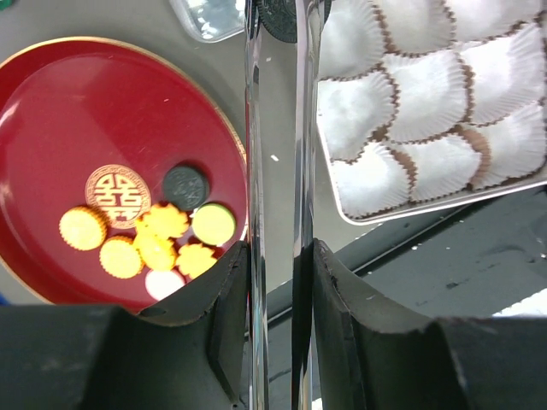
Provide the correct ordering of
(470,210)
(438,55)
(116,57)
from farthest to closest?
(470,210)
(116,57)
(438,55)

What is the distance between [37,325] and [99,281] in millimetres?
407

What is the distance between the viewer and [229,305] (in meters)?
0.08

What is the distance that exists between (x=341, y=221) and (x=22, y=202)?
1.141ft

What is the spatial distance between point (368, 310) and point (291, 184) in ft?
0.86

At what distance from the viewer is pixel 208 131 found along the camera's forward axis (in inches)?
12.59

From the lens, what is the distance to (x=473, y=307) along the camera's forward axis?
0.35 m

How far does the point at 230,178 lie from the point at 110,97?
138 mm

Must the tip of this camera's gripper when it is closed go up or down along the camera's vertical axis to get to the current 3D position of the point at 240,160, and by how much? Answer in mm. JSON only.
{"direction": "up", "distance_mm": 63}

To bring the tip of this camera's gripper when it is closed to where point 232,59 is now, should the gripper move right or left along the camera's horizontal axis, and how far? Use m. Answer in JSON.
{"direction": "left", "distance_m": 0.042}

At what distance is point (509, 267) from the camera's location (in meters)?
0.34

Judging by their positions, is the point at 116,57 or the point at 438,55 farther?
the point at 116,57

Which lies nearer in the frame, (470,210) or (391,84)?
(391,84)

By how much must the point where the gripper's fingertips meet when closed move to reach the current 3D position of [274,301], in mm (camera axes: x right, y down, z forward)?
(-5, 92, 236)

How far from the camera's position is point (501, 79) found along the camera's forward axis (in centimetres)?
26.7

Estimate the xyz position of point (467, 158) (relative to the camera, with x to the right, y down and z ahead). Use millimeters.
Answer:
(161, -40, 283)

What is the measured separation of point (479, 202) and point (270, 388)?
12.66 inches

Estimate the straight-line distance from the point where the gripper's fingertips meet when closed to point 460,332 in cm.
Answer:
11.8

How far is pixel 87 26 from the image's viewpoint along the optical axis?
30.3 cm

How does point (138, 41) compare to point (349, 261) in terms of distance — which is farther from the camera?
point (349, 261)

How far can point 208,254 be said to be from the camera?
347 millimetres

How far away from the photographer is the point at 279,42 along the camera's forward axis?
0.964 ft

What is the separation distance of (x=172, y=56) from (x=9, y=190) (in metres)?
0.24

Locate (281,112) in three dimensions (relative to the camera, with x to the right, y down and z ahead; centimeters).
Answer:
(0.3, -8.7, 31.3)

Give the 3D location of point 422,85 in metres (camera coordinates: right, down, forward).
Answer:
(0.117, -0.097, 0.269)

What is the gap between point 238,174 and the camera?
1.083 ft

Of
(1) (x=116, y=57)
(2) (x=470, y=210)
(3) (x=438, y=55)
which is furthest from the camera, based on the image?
(2) (x=470, y=210)
